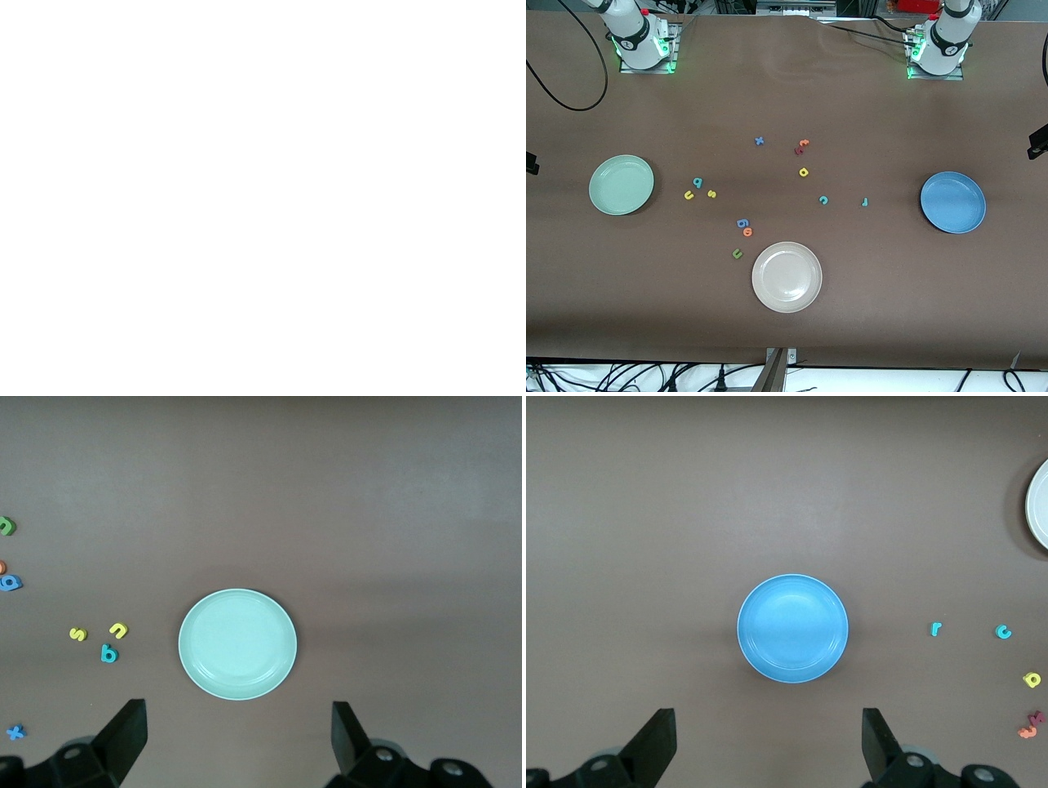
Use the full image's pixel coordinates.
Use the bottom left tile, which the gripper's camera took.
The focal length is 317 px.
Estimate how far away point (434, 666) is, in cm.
56.9
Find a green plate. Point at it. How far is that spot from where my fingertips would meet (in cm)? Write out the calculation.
Where the fingertips would meet: pixel (242, 708), depth: about 16.4 cm
Green plate: pixel (237, 644), depth: about 55.1 cm
Forward = object depth - fingertip depth = 55.1 - 16.4 = 38.7 cm
Right of the fingertips: about -3.3 cm
Down from the fingertips: about 2.8 cm
Distance = sqrt(forward^2 + right^2 + down^2) = sqrt(38.7^2 + (-3.3)^2 + 2.8^2) = 38.9 cm
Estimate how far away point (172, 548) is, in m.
0.518
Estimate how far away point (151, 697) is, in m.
0.572
